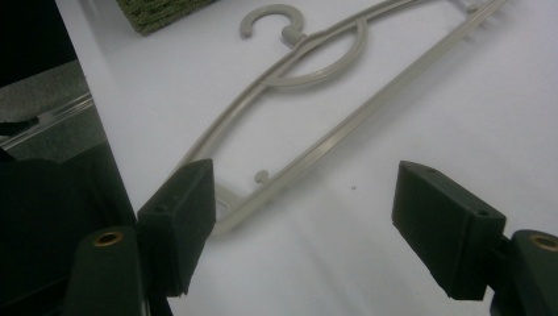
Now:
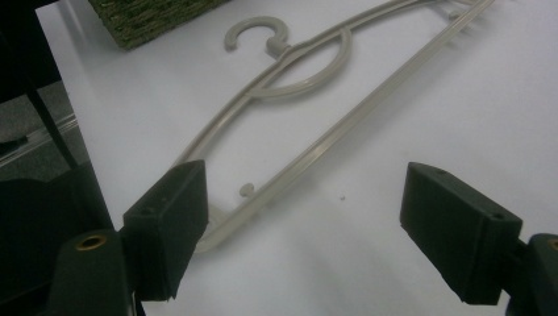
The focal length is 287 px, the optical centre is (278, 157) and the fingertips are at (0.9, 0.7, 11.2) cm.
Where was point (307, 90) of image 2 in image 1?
[321, 80]
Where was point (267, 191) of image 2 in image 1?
[279, 180]
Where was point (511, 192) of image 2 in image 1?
[518, 188]
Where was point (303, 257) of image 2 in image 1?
[313, 243]
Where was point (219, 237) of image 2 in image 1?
[233, 221]
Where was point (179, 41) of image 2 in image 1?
[195, 27]
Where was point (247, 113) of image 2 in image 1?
[262, 101]
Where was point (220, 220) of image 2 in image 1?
[235, 204]
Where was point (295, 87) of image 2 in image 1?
[309, 77]
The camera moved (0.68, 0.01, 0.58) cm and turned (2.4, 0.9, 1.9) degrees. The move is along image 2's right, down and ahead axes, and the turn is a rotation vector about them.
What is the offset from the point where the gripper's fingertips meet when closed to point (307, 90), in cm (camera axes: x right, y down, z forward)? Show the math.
Match in image 1: (321, 80)
Lens distortion: small
Without the rotation = (321, 80) rotated by (-2.4, -0.9, -1.9) degrees = (314, 92)
Disparity in x = 314 - 307 = 7 px, too small to triangulate
Depth by eye: about 24.2 cm
Right of the camera = (x - centre x) * depth / focal length = (307 - 278) * 24.2 / 287 = 2.4 cm
Down from the camera = (y - centre y) * depth / focal length = (90 - 157) * 24.2 / 287 = -5.6 cm
Offset = (right, down, depth) - fingertips = (2.4, -5.6, 24.2) - (0.9, 0.7, 11.2) = (1.5, -6.3, 13.0) cm
Between the fingers? no
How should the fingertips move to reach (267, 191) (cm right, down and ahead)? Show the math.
Match in image 1: (279, 180)
Lens distortion: small
Without the rotation = (279, 180) rotated by (-2.4, -0.9, -1.9) degrees = (275, 192)
Disparity in x = 275 - 267 = 8 px, too small to triangulate
Depth by eye: about 17.7 cm
Right of the camera = (x - centre x) * depth / focal length = (267 - 278) * 17.7 / 287 = -0.7 cm
Down from the camera = (y - centre y) * depth / focal length = (191 - 157) * 17.7 / 287 = 2.1 cm
Offset = (right, down, depth) - fingertips = (-0.7, 2.1, 17.7) - (0.9, 0.7, 11.2) = (-1.6, 1.4, 6.5) cm
Between the fingers? no
